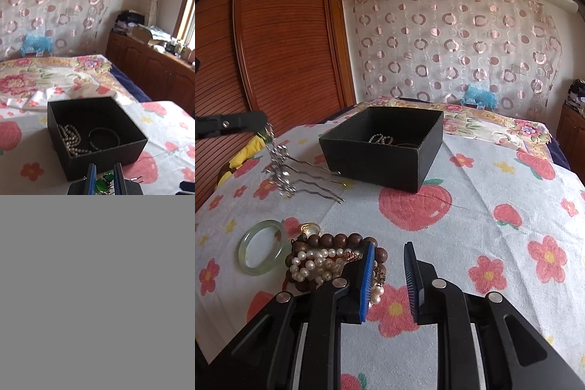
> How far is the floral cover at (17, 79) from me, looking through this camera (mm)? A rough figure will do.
around 1025 millimetres
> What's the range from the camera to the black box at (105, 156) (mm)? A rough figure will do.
around 215 millimetres
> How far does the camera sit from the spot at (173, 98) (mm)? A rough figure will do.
around 1458 millimetres
